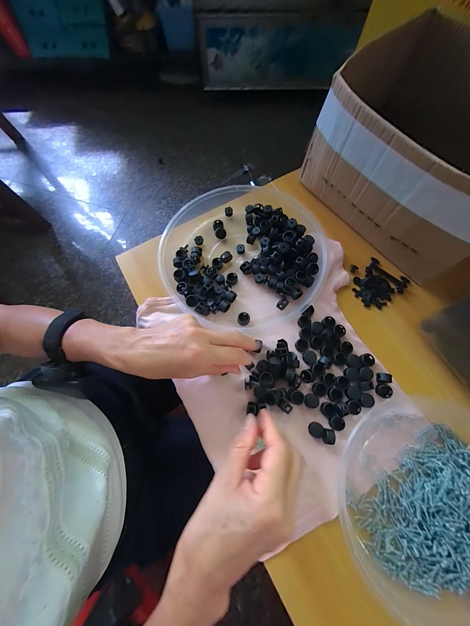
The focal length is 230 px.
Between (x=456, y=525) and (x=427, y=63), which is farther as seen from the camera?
(x=427, y=63)

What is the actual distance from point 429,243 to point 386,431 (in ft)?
0.79

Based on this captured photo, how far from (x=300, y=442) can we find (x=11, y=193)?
1.25m

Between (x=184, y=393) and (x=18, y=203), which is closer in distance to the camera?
(x=184, y=393)

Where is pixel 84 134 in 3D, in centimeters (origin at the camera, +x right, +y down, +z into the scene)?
(-75.2, -89.0, 113.1)

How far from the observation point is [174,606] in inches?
6.35

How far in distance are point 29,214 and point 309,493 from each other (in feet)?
4.38

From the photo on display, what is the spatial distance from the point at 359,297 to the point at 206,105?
1322mm

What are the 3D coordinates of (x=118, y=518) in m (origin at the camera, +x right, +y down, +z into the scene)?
(-0.146, 0.257, 0.283)

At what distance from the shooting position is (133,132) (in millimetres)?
1205

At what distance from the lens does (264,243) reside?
0.35m

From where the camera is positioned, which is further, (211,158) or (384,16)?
(211,158)

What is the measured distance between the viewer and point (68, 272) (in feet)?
3.10

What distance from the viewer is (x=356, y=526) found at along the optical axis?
0.25 m

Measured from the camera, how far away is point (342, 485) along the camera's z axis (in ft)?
0.85

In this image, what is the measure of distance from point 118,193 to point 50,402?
40.51 inches

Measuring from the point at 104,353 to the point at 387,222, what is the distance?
386mm

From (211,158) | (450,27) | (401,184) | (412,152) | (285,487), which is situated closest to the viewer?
(285,487)

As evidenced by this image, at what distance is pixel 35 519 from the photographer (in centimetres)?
19.1

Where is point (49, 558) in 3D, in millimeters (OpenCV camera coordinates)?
(-158, 208, 192)

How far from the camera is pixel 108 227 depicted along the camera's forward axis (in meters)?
1.03

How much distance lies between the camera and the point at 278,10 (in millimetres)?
859

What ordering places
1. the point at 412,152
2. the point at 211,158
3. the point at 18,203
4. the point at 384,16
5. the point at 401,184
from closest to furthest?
1. the point at 412,152
2. the point at 401,184
3. the point at 384,16
4. the point at 18,203
5. the point at 211,158
